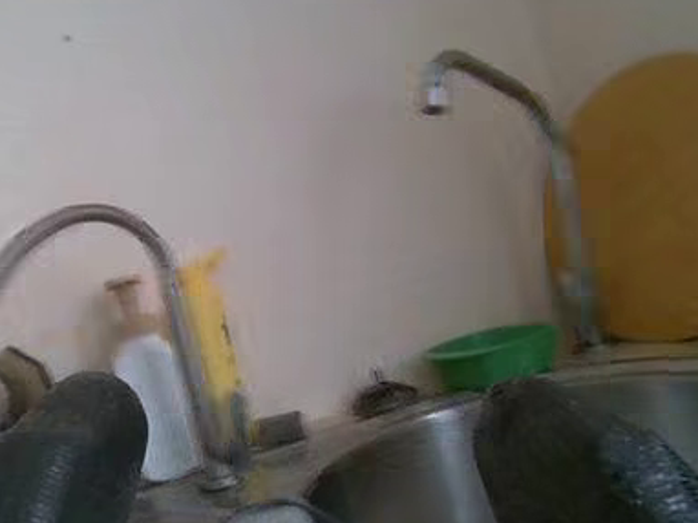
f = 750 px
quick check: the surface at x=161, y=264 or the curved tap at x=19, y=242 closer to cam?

the curved tap at x=19, y=242

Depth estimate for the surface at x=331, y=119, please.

86 centimetres

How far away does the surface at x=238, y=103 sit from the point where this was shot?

82 centimetres

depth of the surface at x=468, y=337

88 centimetres

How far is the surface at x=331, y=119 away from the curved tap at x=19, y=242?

43 centimetres

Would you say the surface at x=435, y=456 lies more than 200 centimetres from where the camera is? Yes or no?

no

